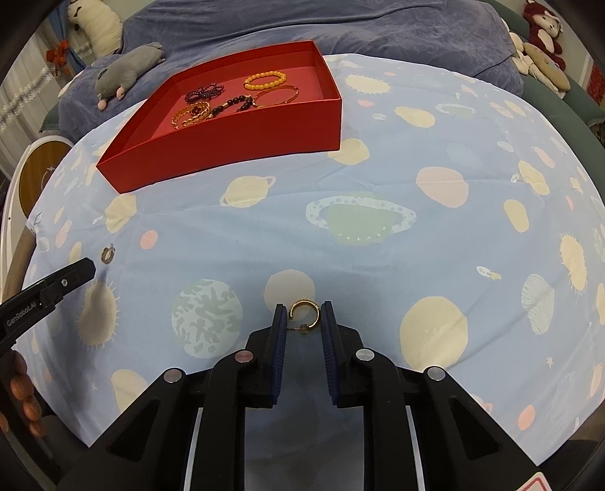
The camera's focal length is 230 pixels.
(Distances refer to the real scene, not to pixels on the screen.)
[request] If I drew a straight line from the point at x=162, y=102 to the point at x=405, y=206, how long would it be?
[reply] 36.1cm
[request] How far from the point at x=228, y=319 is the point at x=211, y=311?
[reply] 1.2cm
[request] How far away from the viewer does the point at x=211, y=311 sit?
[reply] 13.2cm
